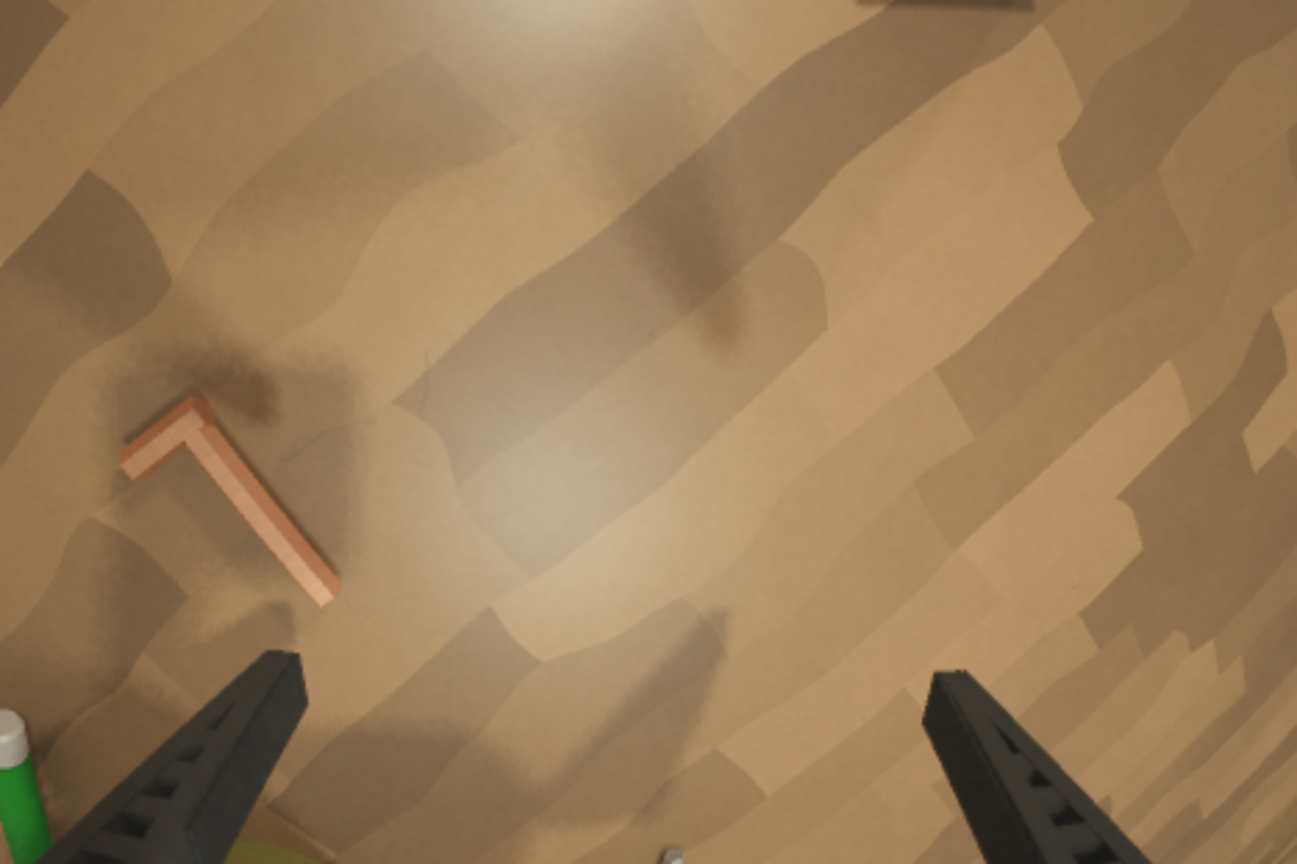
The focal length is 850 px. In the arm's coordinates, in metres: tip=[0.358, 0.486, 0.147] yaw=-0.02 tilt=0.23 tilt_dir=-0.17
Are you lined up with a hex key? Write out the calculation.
Hex key: at (234, 487)
Going straight down, the gripper lands at: (547, 504)
Gap right in the picture ≈ -0.055 m
Gap up in the picture ≈ 0.009 m
Picture right, in the arm's axes = (cos(yaw), sin(yaw)) = (cos(-0.02), sin(-0.02)) = (1.000, -0.020)
Picture up, in the arm's axes = (-sin(yaw), cos(yaw)) = (0.020, 1.000)
Move = gap right * picture right + gap up * picture up = -0.055 * (1.000, -0.020) + 0.009 * (0.020, 1.000) = (-0.055, 0.010) m
New position = tip + move = (0.358, 0.486) + (-0.055, 0.010) = (0.303, 0.496) m
Length of the move = sqrt((-0.055)^2 + 0.010^2) = 0.056 m
Lined up (within 0.02 m)? 0.056 >= 0.02, so no
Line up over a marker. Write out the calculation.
Marker: at (15, 784)
Going straight down, the gripper lands at: (547, 504)
Gap right in the picture ≈ -0.118 m
Gap up in the picture ≈ -0.054 m
Picture right, in the arm's axes = (cos(yaw), sin(yaw)) = (cos(-0.02), sin(-0.02)) = (1.000, -0.020)
Picture up, in the arm's axes = (-sin(yaw), cos(yaw)) = (0.020, 1.000)
Move = gap right * picture right + gap up * picture up = -0.118 * (1.000, -0.020) + (-0.054) * (0.020, 1.000) = (-0.119, -0.052) m
New position = tip + move = (0.358, 0.486) + (-0.119, -0.052) = (0.239, 0.434) m
Length of the move = sqrt((-0.119)^2 + (-0.052)^2) = 0.130 m
Lined up before moving (within 0.02 m)? 0.130 >= 0.02, so no
